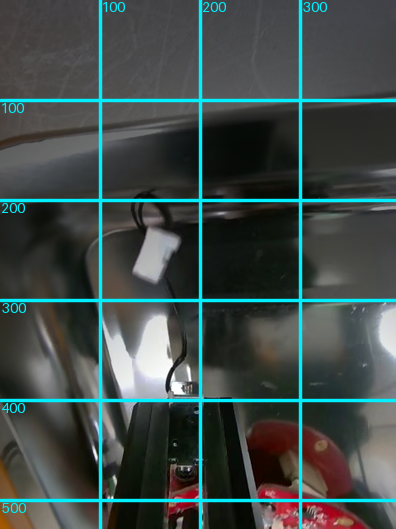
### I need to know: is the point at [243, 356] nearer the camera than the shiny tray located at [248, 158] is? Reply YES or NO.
NO

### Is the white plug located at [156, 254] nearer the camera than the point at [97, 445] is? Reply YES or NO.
YES

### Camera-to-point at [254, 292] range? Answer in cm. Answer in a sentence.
The picture puts the point at [254, 292] at a depth of 10.2 cm.

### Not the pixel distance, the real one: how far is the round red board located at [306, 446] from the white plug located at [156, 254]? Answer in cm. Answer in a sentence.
The estimated distance from the white plug located at [156, 254] to the round red board located at [306, 446] is 10.1 cm.

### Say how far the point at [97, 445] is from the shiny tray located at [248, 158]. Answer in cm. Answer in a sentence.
Going straight from the point at [97, 445] to the shiny tray located at [248, 158] covers 11.9 cm.

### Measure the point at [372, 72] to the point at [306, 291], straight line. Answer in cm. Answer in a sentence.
A straight line from the point at [372, 72] to the point at [306, 291] would be 6.0 cm long.

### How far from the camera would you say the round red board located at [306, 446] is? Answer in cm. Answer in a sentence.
From the lens, the round red board located at [306, 446] is about 12.9 cm away.

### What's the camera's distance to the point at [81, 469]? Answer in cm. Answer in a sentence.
Looking through the camera, the point at [81, 469] is about 11.4 cm away.

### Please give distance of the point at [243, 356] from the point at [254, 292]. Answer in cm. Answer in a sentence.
The 3D distance between the point at [243, 356] and the point at [254, 292] comes to 2.6 cm.

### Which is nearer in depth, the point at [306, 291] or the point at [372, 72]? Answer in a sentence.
Between the point at [306, 291] and the point at [372, 72], the lens is nearest to the point at [372, 72].

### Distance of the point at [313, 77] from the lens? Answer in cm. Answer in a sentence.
In this image, the depth of the point at [313, 77] is roughly 7.8 cm.

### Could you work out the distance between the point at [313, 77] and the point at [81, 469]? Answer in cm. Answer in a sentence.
The segment joining the point at [313, 77] and the point at [81, 469] has a length of 14.2 cm.

